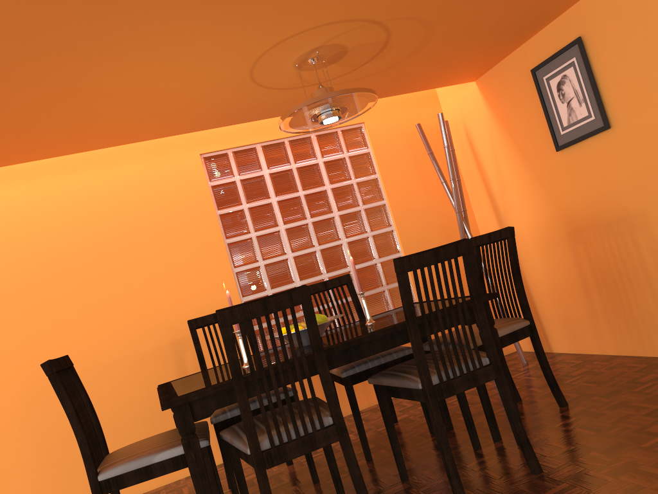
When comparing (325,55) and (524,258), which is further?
(524,258)

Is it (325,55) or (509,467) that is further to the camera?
(325,55)

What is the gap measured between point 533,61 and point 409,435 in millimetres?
2015

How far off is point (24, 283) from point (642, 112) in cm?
309

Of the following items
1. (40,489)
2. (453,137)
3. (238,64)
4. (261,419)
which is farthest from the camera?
(453,137)

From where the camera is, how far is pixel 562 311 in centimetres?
328

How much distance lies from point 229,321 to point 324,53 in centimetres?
132

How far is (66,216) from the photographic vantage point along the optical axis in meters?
3.06

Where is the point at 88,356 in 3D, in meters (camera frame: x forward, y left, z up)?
(3.00, 1.26, -0.57)

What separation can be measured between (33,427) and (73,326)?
0.53 meters

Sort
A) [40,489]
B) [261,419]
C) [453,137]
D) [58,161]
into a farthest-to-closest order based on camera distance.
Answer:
[453,137], [58,161], [40,489], [261,419]

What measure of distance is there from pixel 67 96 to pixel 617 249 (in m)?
2.55

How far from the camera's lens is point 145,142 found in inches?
128

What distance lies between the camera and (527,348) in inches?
144

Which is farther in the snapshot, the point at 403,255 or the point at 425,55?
the point at 403,255

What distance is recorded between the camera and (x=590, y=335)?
312cm

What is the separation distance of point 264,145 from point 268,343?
1.19 m

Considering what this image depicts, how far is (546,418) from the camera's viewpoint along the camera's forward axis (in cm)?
234

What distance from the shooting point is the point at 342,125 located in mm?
3640

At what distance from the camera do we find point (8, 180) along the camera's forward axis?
300cm

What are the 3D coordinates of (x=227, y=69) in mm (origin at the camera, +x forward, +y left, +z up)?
(2278, 407, 708)

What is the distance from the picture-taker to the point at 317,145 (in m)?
3.59

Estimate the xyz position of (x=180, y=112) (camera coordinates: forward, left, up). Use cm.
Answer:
(259, 68, 61)
